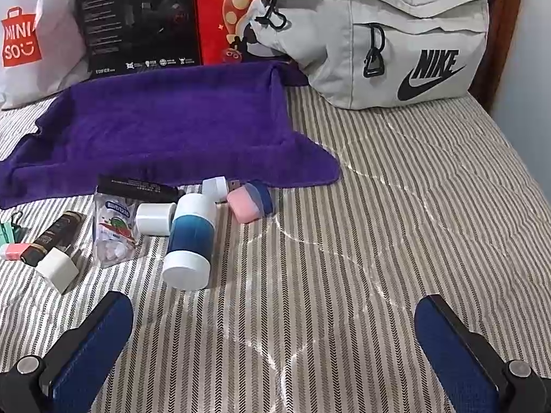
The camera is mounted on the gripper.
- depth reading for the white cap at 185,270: 23 centimeters
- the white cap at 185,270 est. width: 4 centimeters
